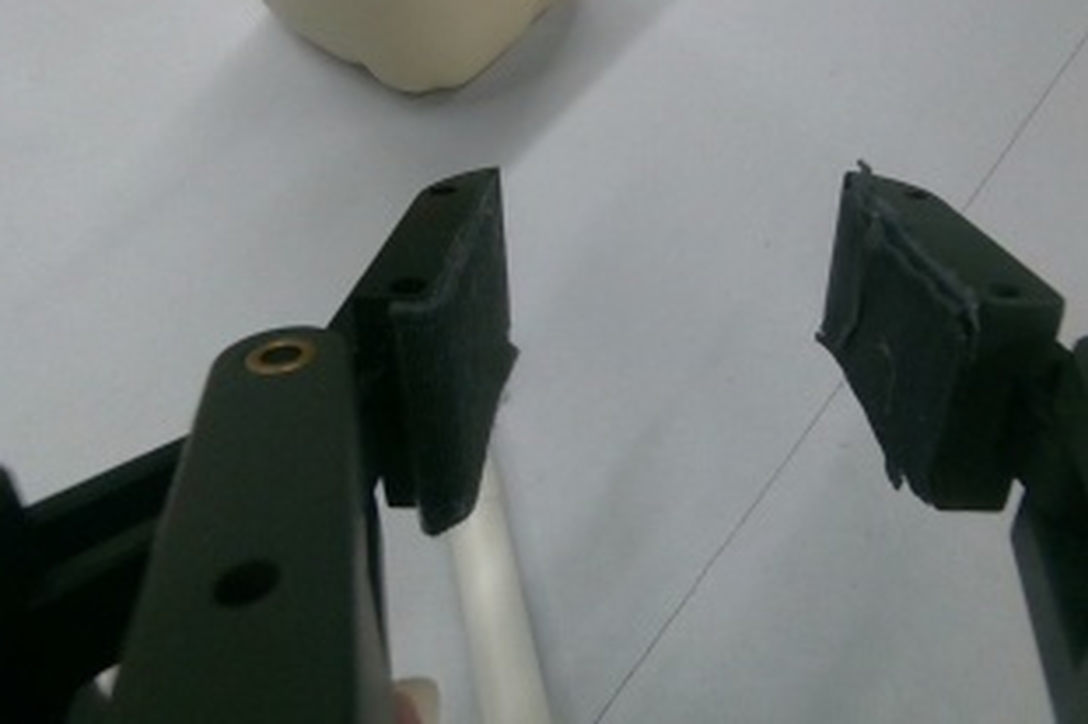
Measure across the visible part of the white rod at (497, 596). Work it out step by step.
Physical span ≈ 1.3 cm
Opposite edges: (462, 604), (524, 591)
Span in the image = √((524 − 462)² + (604 − 591)²) = 63 px
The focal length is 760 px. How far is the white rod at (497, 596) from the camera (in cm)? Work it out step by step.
Depth = focal length × physical span ÷ span in the image = 760 × 1.3 ÷ 63 = 15.7 cm
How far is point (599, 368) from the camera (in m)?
0.185
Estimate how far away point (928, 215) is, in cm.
10.0
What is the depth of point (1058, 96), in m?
0.223
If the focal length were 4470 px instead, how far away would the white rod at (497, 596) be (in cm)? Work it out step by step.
Depth = focal length × physical span ÷ span in the image = 4470 × 1.3 ÷ 63 = 92.2 cm
